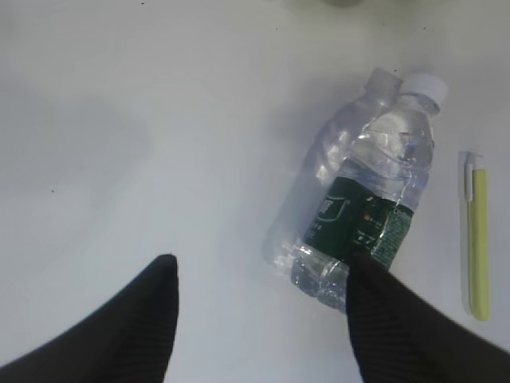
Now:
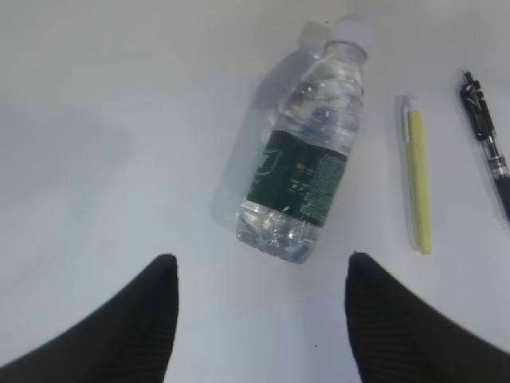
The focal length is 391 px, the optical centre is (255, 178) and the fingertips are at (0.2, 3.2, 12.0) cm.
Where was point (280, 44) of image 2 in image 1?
[346, 87]
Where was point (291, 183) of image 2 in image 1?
[357, 234]
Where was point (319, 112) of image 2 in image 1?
[389, 162]
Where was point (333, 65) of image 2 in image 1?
[405, 116]
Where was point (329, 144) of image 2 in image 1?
[397, 197]
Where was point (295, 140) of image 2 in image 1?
[362, 189]
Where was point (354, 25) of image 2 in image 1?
[429, 80]
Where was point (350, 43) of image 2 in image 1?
[423, 96]
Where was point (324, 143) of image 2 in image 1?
[392, 196]
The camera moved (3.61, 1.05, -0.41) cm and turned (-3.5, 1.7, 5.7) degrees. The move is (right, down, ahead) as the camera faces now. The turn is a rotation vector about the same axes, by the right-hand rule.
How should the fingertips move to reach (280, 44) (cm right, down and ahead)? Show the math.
Match in image 1: (346, 87)
Lens distortion: small
With the camera's turn undone = (346, 87) rotated by (3.5, -1.7, -5.7) degrees = (325, 54)
Shift in x = 325 − 280 = 45 px
Pixels from centre = 325 − 255 = 70 px
Depth = (focal length × move right − pixels from centre × move ahead) ÷ shift = (391 × 3.61 − 70 × (-0.41)) ÷ 45 = (1411.51 − (-28.7)) ÷ 45 = 1440.21 ÷ 45 = 32.0 cm
Right of the camera = (x − centre x) × depth ÷ focal length = (280 − 255) × 32.0 ÷ 391 = 2.0 cm
Down from the camera = (y − centre y) × depth ÷ focal length = (44 − 178) × 32.0 ÷ 391 = -11.0 cm
From the fingertips = (right, down, depth) − fingertips = (2.0, -11.0, 32.0) − (0.2, 3.2, 12.0) = (1.8, -14.2, 20.0) cm
Would closing now pinch that exact spot? no
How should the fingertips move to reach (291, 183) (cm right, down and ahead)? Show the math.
Match in image 1: (357, 234)
Lens distortion: small
With the camera's turn undone = (357, 234) rotated by (3.5, -1.7, -5.7) degrees = (348, 200)
Shift in x = 348 − 291 = 57 px
Pixels from centre = 348 − 255 = 93 px
Depth = (focal length × move right − pixels from centre × move ahead) ÷ shift = (391 × 3.61 − 93 × (-0.41)) ÷ 57 = (1411.51 − (-38.13)) ÷ 57 = 1449.64 ÷ 57 = 25.4 cm
Right of the camera = (x − centre x) × depth ÷ focal length = (291 − 255) × 25.4 ÷ 391 = 2.3 cm
Down from the camera = (y − centre y) × depth ÷ focal length = (183 − 178) × 25.4 ÷ 391 = 0.3 cm
From the fingertips = (right, down, depth) − fingertips = (2.3, 0.3, 25.4) − (0.2, 3.2, 12.0) = (2.1, -2.9, 13.4) cm
Would closing now pinch that exact spot? no
